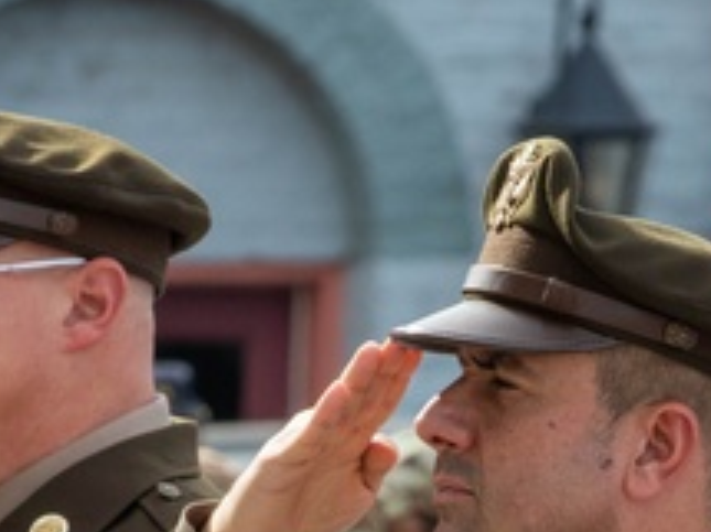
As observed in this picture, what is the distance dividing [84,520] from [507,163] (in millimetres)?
1057

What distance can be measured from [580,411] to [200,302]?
1505cm

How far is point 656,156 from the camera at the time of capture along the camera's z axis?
22.0 m

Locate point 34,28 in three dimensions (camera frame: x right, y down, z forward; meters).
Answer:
(-0.97, -0.72, 21.36)

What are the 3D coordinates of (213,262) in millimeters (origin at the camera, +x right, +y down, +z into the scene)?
(-437, -10, 21668)

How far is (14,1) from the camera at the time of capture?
2125cm

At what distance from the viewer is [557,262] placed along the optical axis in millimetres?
7020

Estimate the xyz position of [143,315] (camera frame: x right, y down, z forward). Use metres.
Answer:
(-0.25, 0.06, 8.36)

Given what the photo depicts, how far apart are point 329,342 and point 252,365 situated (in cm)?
39

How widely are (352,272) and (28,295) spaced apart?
44.8 feet

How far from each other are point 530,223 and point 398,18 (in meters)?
14.5

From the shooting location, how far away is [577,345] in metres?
6.95

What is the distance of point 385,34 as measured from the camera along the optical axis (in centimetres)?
2156

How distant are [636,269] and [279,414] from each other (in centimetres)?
1558

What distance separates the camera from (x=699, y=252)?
7062mm

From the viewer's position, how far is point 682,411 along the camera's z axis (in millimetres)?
6979

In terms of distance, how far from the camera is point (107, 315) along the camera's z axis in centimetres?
826

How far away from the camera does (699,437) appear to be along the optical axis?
6996 millimetres
